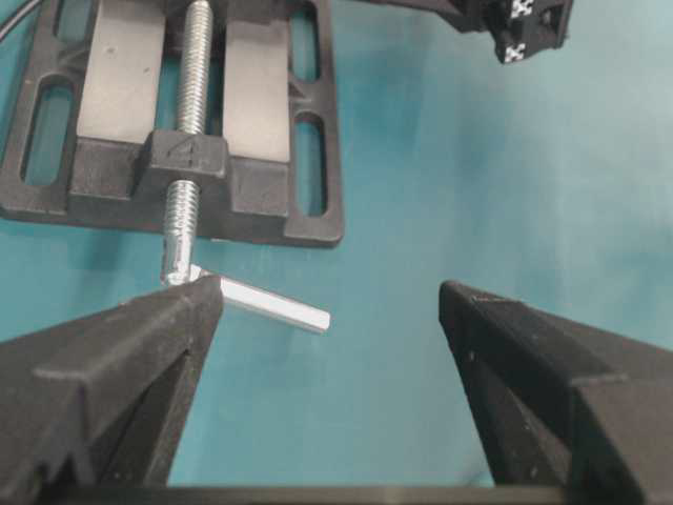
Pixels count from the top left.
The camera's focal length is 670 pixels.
**Question:** I need to know if pixel (294, 80) is closer than 50 centimetres to the camera. Write 1 for yes and 0 for no.
**Answer:** 1

**Question:** By how much does the camera's distance to pixel (360, 80) exceed its distance to pixel (22, 101)? Give it in cm.
**Answer:** 7.6

**Question:** what's the gap in depth from pixel (42, 119) to pixel (655, 282)
Give it in cm.
**Answer:** 5.4

**Question:** Say the depth of pixel (224, 116). Give it in cm.
**Answer:** 33.1

**Question:** Find the depth of pixel (594, 275). Give it in cm.
**Answer:** 38.2

**Question:** Taking depth into account, what's the distance between pixel (22, 101) and pixel (594, 275)? Give it in cm.
**Answer:** 32.0

